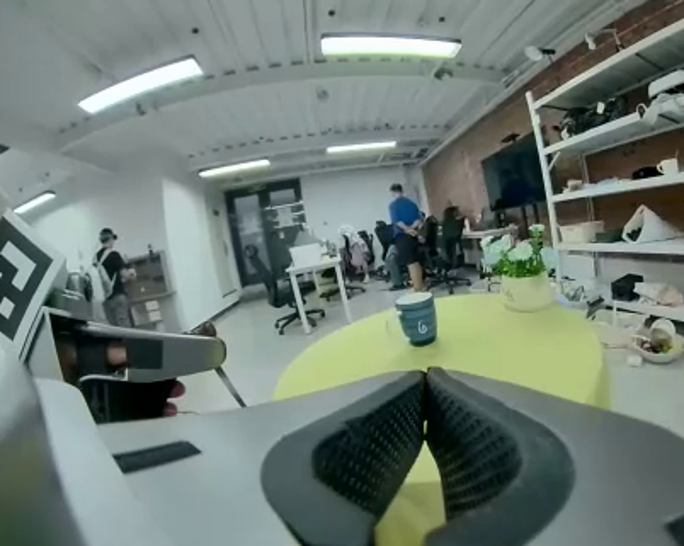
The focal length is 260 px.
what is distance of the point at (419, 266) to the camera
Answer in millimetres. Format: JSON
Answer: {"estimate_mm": 3866}
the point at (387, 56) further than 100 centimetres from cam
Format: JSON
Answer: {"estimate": true}
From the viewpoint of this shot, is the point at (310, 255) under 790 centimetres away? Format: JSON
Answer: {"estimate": true}
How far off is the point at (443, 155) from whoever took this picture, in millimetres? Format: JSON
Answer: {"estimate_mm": 5180}
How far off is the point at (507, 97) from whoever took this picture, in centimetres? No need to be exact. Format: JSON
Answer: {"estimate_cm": 267}
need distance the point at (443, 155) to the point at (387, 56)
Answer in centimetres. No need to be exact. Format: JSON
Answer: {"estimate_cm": 324}
